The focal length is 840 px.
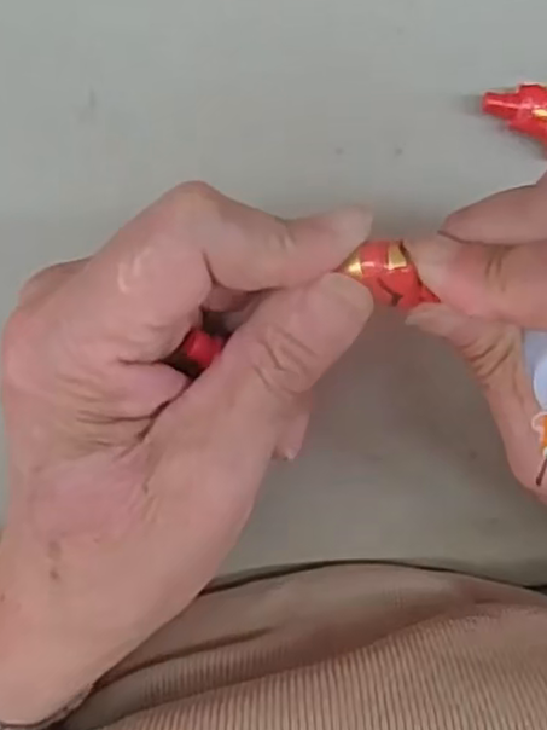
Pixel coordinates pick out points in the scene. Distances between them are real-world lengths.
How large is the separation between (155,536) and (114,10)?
174mm

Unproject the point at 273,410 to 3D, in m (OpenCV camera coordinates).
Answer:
(0.000, 0.010, 0.188)

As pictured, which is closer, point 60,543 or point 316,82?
point 60,543

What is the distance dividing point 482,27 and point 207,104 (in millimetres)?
96

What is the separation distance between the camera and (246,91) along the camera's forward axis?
0.275m

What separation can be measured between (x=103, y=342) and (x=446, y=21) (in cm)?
17.3

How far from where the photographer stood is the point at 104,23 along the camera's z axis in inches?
10.61

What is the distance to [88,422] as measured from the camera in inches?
7.06

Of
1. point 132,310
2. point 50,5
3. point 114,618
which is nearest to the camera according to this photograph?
point 132,310

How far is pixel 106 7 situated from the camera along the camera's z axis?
269 mm

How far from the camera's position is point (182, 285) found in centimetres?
17.3

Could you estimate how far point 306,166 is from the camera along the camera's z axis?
0.279 meters

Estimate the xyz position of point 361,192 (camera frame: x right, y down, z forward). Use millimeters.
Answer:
(30, -58, 281)

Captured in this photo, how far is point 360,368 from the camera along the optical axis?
27.8 centimetres

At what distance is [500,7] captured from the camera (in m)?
0.271

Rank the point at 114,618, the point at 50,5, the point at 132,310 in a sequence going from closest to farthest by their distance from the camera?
the point at 132,310, the point at 114,618, the point at 50,5

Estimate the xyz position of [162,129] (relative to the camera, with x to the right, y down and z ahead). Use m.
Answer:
(-0.036, -0.078, 0.277)

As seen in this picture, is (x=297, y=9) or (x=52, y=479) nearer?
(x=52, y=479)

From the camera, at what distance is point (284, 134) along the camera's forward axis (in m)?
0.277

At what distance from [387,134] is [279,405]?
0.128 m

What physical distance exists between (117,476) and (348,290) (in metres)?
0.063

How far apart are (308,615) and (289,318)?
11.6 cm
